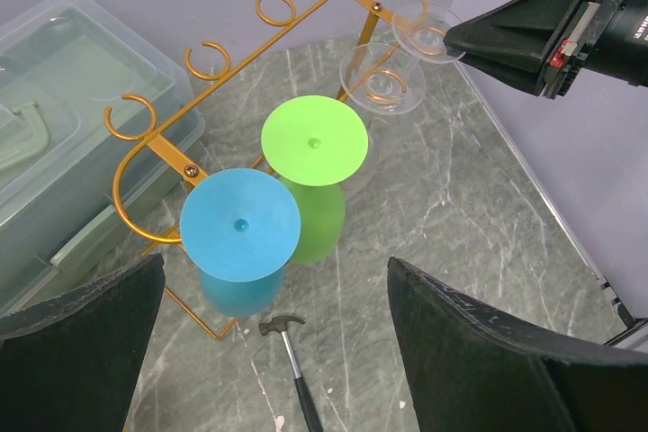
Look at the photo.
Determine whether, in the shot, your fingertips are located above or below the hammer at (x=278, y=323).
In the shot, the fingertips are above the hammer at (x=278, y=323).
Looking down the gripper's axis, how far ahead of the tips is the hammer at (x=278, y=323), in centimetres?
Approx. 15.1 cm.
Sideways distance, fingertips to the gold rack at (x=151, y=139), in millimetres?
89 mm to the left, roughly.
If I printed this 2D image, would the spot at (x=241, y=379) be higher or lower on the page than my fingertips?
The spot at (x=241, y=379) is lower in the 2D image.
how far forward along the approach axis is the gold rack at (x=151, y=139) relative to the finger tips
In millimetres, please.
127 mm or so.
